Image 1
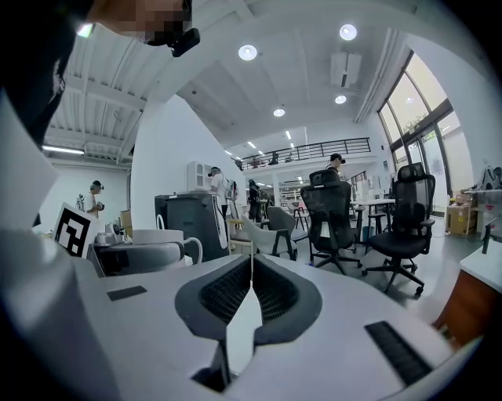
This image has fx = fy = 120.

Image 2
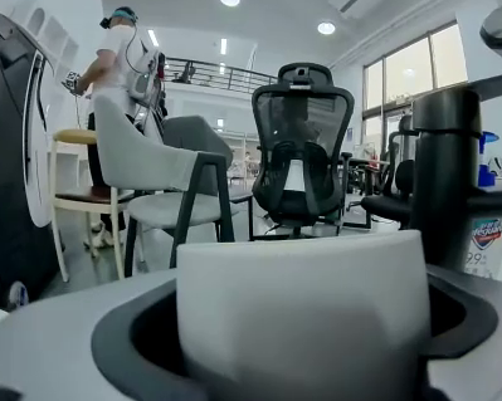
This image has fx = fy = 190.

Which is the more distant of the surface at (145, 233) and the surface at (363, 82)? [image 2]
My answer is the surface at (363, 82).
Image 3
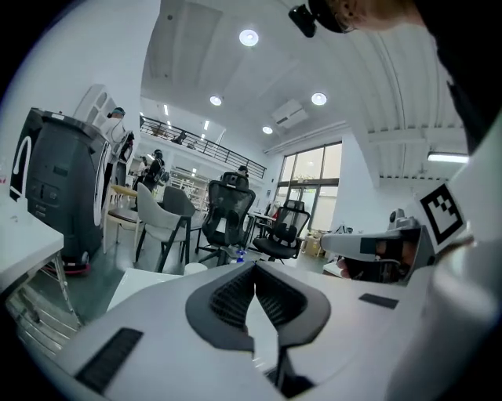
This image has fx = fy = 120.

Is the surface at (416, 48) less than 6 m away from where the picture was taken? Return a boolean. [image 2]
true
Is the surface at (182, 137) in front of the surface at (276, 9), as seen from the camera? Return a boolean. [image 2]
true
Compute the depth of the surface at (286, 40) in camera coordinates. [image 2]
Roughly 4.79 m from the viewpoint.
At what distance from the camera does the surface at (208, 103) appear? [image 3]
I'd say 4.72 m.
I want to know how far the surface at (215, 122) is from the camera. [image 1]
Looks like 6.13 m.
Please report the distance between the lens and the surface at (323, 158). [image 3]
Roughly 4.26 m from the viewpoint.
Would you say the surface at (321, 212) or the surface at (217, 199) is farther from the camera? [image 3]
The surface at (321, 212), it's more distant.
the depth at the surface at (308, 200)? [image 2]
The surface at (308, 200) sits about 0.88 m away.
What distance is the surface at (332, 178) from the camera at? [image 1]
0.94 m from the camera.
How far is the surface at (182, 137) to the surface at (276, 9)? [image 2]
Around 5.97 m.
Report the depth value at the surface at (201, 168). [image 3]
5.58 m.
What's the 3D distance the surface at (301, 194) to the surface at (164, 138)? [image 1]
Looks like 2.76 m.
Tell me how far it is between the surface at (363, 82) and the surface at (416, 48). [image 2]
Close to 1.98 m.
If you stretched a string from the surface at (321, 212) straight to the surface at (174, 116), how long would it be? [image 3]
Close to 8.73 m.
